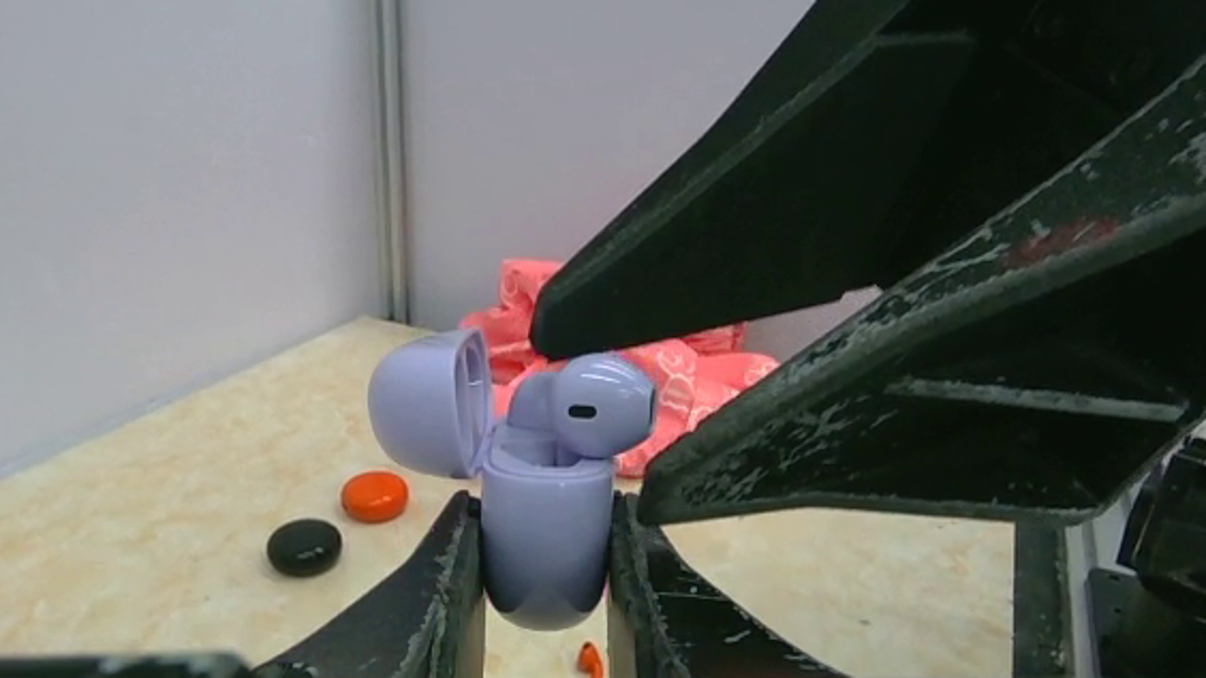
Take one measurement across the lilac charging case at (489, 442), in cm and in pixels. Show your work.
Actual span ≈ 4.8 cm
Endpoints: (418, 341), (599, 598)
Span in the image = sqrt((599 - 418)^2 + (598 - 341)^2) = 314 px
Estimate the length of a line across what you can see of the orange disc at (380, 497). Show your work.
Actual span ≈ 4.8 cm
Endpoints: (341, 497), (407, 497)
Span in the image = 407 - 341 = 66 px
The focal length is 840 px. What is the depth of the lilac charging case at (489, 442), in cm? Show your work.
Depth = focal length * actual span / span in the image = 840 * 4.8 / 314 = 12.8 cm
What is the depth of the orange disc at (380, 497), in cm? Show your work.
Depth = focal length * actual span / span in the image = 840 * 4.8 / 66 = 61.1 cm
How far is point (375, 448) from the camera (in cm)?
70.7
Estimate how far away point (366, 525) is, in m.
0.605
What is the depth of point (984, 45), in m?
0.127
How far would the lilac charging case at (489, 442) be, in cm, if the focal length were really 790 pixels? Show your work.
Depth = focal length * actual span / span in the image = 790 * 4.8 / 314 = 12.1 cm
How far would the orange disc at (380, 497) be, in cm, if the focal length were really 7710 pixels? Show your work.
Depth = focal length * actual span / span in the image = 7710 * 4.8 / 66 = 560.7 cm
